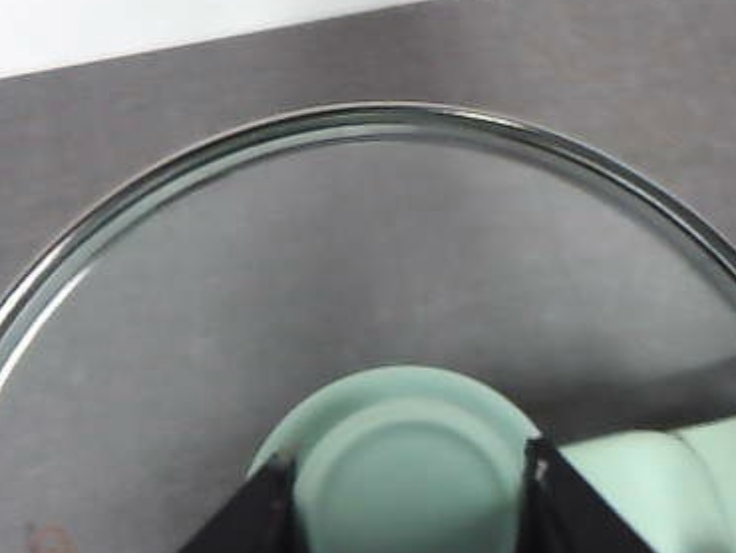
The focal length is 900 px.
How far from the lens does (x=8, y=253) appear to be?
519 millimetres

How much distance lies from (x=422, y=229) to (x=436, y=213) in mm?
12

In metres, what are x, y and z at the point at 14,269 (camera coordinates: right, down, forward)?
(-0.196, -0.004, 0.515)

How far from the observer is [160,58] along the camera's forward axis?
1.874 ft

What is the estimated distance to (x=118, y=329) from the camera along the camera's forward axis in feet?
1.556

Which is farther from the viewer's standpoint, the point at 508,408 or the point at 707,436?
the point at 707,436

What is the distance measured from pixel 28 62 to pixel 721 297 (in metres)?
0.497

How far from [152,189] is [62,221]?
1.227ft

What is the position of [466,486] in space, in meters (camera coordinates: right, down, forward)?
(0.012, 0.025, 0.106)

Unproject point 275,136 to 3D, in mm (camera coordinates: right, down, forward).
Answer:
(-18, -28, 180)

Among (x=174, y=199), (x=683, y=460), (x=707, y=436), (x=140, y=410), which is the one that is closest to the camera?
(x=174, y=199)

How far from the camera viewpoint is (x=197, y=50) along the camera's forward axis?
0.573 metres

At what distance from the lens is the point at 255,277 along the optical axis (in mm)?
490

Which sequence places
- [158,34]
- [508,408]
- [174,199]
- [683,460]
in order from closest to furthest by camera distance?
[508,408]
[174,199]
[683,460]
[158,34]

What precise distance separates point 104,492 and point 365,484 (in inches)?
14.89

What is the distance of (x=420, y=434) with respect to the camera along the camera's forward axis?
0.354ft

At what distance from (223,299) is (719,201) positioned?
286 millimetres

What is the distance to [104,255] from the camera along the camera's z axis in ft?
0.569

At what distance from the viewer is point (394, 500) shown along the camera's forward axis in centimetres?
10.6

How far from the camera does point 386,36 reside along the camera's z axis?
0.572 metres

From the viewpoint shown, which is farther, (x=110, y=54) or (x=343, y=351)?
(x=110, y=54)

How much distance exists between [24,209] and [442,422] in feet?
1.551

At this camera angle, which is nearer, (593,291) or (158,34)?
(593,291)
